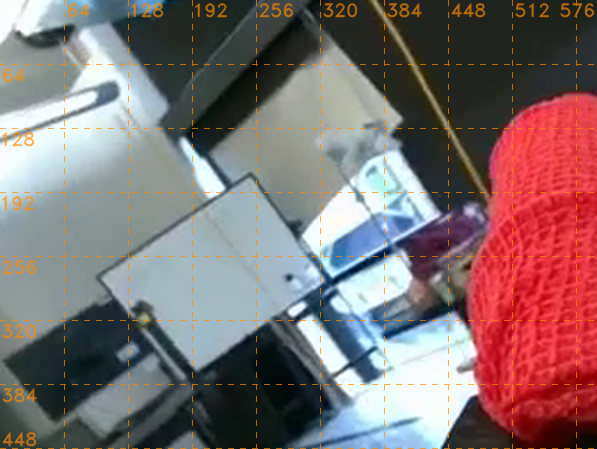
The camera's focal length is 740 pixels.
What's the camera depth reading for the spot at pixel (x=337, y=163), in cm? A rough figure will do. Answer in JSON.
{"result_cm": 437}
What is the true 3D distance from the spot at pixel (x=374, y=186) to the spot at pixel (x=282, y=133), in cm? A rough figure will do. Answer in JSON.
{"result_cm": 67}
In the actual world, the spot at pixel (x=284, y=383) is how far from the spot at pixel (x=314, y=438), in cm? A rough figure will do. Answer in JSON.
{"result_cm": 46}
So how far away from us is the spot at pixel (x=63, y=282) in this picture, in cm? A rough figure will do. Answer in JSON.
{"result_cm": 465}
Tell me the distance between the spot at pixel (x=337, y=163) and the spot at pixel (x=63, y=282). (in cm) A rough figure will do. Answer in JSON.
{"result_cm": 173}
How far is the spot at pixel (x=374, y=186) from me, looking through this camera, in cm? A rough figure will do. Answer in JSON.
{"result_cm": 426}
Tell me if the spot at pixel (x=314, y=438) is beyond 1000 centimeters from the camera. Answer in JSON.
{"result": false}
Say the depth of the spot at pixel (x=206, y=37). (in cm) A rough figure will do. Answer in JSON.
{"result_cm": 459}
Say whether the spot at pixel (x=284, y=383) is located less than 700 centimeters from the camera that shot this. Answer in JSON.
{"result": true}
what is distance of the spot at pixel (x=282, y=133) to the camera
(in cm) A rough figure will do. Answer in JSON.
{"result_cm": 456}
